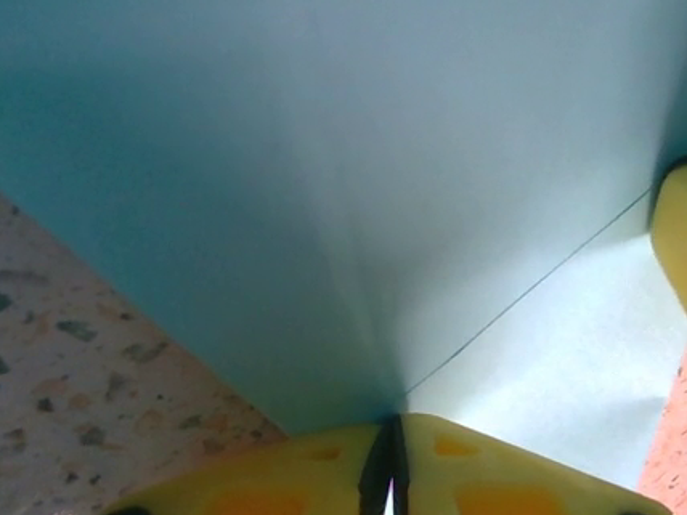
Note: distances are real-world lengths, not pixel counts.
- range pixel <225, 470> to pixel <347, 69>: 5 cm.
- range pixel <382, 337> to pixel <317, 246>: 2 cm.
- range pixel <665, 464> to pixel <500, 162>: 10 cm.
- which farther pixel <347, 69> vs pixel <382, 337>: Pixel <382, 337>.
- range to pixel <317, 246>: 7 cm.
